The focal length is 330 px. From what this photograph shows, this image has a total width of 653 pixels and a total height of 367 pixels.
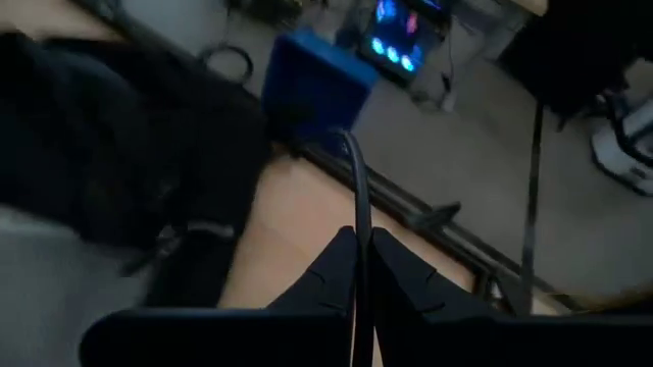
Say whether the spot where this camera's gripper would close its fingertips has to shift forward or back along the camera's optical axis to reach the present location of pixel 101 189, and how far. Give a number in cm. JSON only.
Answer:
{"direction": "forward", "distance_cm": 17.9}

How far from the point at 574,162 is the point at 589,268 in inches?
39.39

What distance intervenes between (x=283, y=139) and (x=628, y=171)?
122.87 inches

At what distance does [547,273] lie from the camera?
176.6cm

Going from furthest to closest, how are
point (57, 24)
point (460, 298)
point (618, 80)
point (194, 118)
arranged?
point (618, 80) → point (57, 24) → point (194, 118) → point (460, 298)

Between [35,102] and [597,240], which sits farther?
[597,240]

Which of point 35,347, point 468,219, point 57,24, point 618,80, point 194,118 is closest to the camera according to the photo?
point 35,347

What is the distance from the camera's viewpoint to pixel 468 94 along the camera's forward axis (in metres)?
2.626

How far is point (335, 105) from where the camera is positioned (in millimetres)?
1445

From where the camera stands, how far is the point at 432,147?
6.834ft

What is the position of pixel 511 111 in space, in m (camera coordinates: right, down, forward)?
(1.497, -0.597, 2.678)

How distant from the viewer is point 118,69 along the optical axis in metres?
0.384

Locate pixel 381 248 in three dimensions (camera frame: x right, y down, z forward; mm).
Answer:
(14, 17, 87)

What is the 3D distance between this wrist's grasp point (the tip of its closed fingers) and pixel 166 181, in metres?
0.267

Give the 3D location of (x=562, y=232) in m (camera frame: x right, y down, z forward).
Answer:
(1.430, 0.292, 1.997)

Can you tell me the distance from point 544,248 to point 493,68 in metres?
1.848

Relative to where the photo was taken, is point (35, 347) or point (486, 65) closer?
point (35, 347)

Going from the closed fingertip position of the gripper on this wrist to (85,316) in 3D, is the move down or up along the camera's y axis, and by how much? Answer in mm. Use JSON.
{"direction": "down", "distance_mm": 100}

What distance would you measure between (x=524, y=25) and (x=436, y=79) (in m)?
0.870

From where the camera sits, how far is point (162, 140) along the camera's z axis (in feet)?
1.068

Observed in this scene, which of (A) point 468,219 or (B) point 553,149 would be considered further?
(B) point 553,149

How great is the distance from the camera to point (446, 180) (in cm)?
194.6

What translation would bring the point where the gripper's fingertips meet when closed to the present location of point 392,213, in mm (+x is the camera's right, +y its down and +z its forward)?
(83, 23, 370)

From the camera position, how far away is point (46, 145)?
11.23 inches

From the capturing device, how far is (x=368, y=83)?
1348 millimetres

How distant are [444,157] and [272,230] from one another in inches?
73.08

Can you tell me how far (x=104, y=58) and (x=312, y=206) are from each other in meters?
0.303
